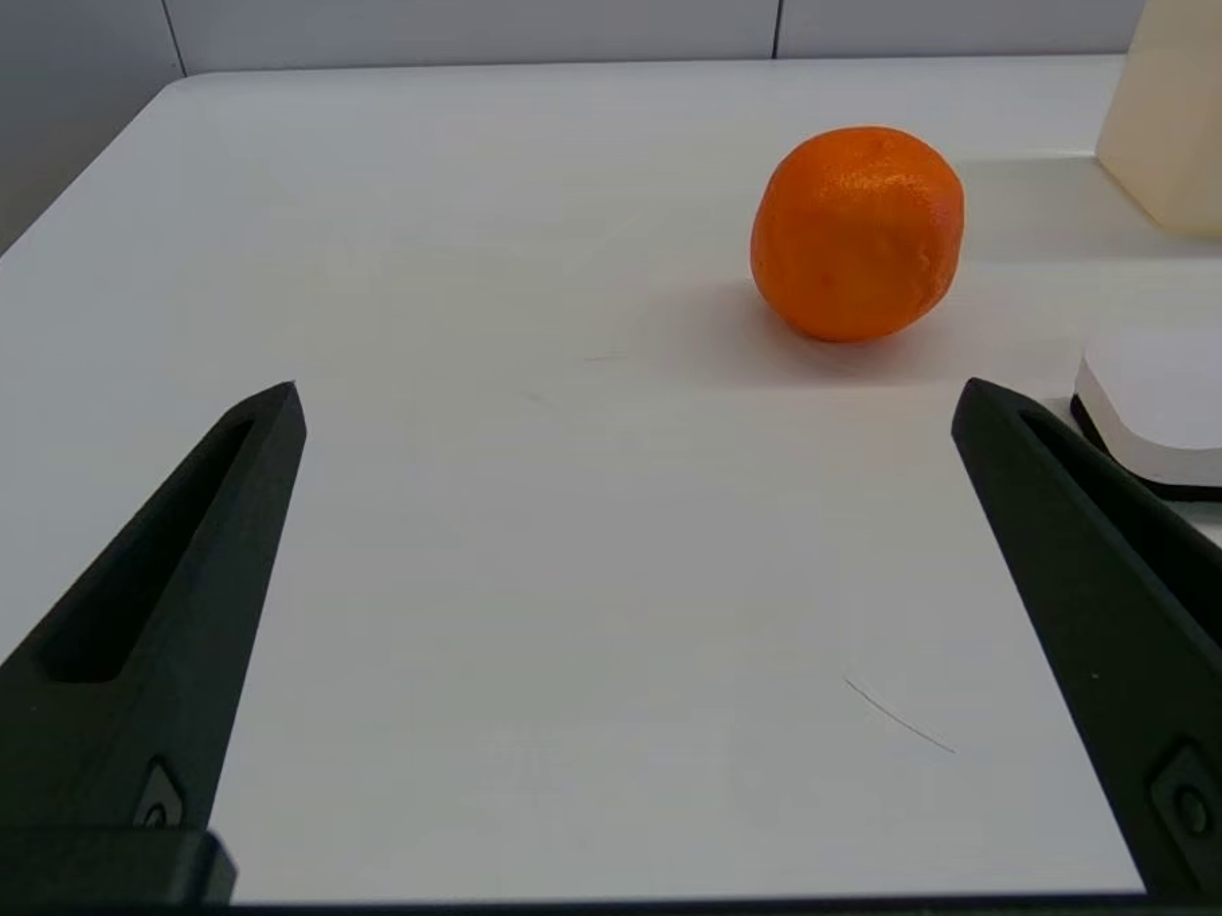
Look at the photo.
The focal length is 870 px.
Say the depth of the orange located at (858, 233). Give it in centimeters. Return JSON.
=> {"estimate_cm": 29.0}
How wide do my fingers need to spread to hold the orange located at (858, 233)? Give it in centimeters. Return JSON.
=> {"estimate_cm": 7.1}
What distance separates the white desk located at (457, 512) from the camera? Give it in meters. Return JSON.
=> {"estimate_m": 0.274}
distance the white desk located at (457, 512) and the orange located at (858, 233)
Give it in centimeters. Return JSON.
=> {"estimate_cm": 16.2}
